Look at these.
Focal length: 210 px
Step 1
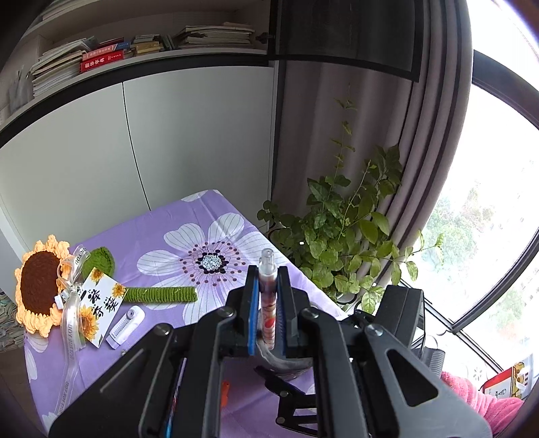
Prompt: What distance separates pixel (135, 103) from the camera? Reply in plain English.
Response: Pixel (135, 103) sits about 41 centimeters away.

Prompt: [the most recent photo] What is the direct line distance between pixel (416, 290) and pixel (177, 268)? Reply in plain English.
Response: Straight line: 32 centimeters.

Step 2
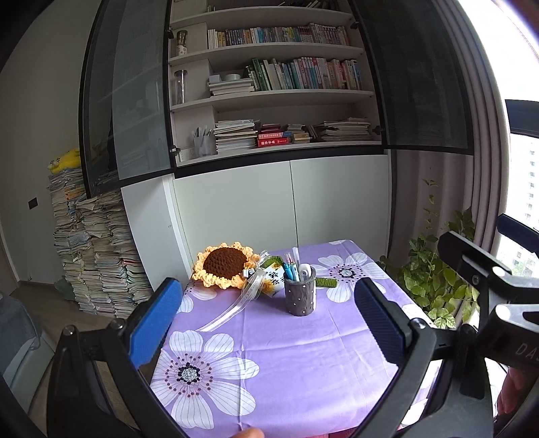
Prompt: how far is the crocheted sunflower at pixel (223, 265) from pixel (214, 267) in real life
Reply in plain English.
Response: roughly 3 centimeters

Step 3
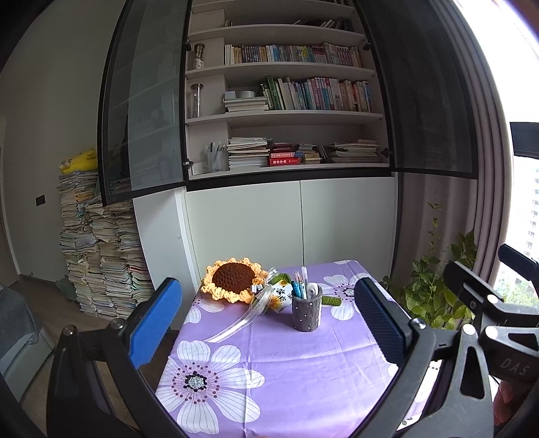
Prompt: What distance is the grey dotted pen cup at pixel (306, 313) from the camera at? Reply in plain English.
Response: Somewhere near 42 centimeters.

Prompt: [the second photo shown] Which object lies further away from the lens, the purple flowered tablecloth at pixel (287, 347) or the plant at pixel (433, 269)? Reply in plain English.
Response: The plant lies farther out.

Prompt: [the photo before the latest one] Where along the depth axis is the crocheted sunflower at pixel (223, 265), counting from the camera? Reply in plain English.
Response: Maybe 56 centimeters.

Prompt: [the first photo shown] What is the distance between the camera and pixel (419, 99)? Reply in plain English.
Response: About 38 centimeters from the camera.

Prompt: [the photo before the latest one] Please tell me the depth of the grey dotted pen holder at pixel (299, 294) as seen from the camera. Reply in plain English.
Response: Approximately 41 centimeters.

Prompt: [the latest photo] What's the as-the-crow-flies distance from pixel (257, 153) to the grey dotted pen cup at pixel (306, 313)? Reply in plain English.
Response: That's roughly 72 centimeters.

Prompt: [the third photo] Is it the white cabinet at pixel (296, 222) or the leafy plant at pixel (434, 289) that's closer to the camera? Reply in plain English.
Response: The leafy plant is nearer.

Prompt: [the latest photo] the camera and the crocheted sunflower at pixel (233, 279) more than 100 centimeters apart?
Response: no

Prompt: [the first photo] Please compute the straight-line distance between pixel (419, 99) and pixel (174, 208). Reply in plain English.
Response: It comes to 69 centimeters.

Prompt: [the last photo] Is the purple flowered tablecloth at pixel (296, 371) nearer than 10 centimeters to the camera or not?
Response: no

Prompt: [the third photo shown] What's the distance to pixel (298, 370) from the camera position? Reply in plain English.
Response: I'd estimate 32 centimeters.

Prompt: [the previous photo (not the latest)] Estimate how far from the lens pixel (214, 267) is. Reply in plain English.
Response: Estimated at 56 centimeters.

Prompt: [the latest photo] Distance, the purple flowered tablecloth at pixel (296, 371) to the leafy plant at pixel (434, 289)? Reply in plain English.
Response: About 61 centimeters, straight-line.

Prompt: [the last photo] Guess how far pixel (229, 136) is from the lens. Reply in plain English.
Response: Approximately 98 centimeters.

